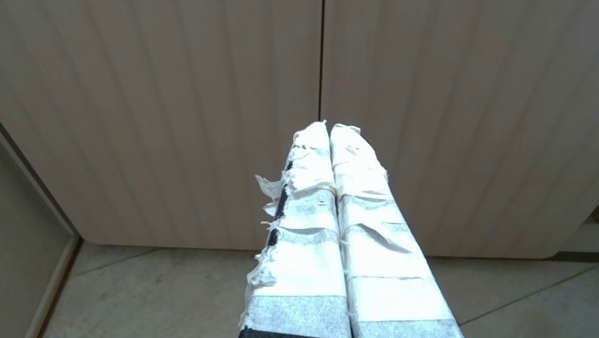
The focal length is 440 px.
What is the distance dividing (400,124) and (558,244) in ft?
1.335

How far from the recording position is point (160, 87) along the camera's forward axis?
519 mm

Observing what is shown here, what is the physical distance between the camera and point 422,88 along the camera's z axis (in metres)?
0.507

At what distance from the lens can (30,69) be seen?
504 mm

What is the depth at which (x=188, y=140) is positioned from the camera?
0.589m

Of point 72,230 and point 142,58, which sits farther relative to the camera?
point 72,230

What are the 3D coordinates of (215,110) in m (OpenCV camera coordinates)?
(-0.104, -0.072, 0.545)

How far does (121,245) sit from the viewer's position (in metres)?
0.872

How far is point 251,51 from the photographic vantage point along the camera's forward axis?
0.475m

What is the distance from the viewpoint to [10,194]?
26.59 inches

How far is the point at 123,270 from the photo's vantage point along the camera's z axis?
83.5 centimetres

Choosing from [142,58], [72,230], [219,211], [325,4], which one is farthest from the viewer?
[72,230]

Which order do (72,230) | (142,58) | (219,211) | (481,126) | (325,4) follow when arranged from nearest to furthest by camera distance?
1. (325,4)
2. (142,58)
3. (481,126)
4. (219,211)
5. (72,230)

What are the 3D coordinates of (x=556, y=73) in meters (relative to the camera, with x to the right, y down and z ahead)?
(0.277, -0.103, 0.484)

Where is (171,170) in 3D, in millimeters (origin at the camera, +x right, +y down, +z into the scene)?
(-186, 2, 640)

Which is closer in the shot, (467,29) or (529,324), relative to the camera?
(467,29)

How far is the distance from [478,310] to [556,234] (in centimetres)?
18.4

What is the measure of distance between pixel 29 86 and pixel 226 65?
0.809 feet

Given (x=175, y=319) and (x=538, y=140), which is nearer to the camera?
(x=538, y=140)

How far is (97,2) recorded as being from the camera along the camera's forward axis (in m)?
0.436

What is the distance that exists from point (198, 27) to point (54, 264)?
0.575m

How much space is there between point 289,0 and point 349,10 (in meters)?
0.060

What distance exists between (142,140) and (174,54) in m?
0.157
